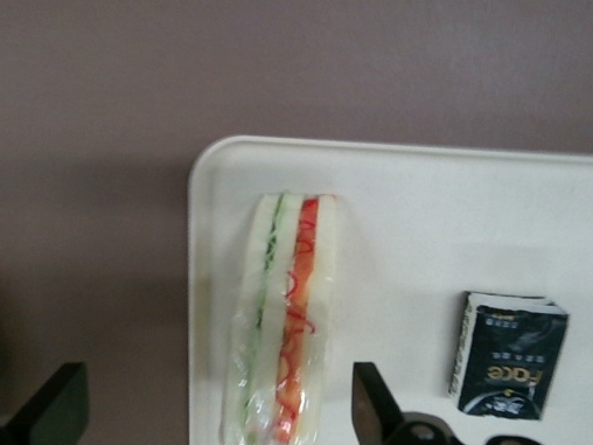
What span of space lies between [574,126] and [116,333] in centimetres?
32.7

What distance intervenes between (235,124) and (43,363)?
0.752 ft

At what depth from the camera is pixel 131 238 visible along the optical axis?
11.88 inches

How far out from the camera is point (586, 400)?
1.024ft

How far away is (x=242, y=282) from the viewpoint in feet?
0.842

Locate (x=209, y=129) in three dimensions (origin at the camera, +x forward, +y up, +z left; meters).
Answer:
(0.282, 0.059, 0.055)

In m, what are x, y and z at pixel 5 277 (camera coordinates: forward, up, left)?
(0.313, -0.039, 0.208)

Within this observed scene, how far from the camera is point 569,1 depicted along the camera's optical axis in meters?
0.256

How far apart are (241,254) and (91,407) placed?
17.1cm

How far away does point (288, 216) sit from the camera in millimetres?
279

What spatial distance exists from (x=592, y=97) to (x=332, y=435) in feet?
0.904

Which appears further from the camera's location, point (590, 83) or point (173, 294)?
point (173, 294)

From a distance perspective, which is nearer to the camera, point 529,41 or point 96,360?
point 529,41

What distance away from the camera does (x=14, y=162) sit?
0.293 metres

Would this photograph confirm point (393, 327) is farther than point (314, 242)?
Yes

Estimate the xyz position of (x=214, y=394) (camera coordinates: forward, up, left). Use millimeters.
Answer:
(323, -123, 59)

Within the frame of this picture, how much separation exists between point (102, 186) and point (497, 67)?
0.839 ft

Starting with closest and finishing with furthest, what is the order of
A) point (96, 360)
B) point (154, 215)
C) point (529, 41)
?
point (529, 41), point (154, 215), point (96, 360)

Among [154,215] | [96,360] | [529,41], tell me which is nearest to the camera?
[529,41]

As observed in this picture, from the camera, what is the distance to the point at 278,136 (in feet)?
0.922

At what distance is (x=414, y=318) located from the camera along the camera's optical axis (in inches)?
11.98

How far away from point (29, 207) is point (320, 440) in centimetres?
26.3

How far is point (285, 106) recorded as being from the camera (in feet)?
0.908
